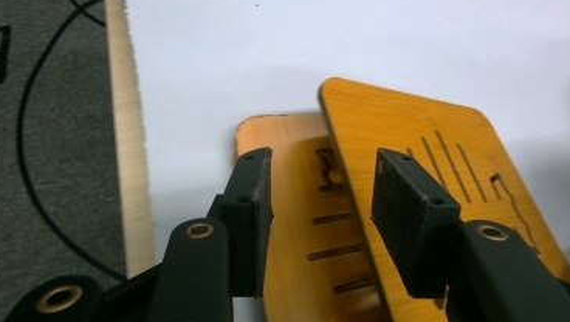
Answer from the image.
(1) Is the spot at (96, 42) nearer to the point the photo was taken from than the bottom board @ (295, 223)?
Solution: no
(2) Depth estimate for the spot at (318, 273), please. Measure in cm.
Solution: 14.3 centimetres
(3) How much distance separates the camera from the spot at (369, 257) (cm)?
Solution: 11.0 centimetres
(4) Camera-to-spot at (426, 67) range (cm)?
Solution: 23.5 centimetres
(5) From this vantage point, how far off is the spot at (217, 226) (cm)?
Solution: 7.1 centimetres
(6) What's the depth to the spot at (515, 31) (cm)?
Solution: 27.9 centimetres
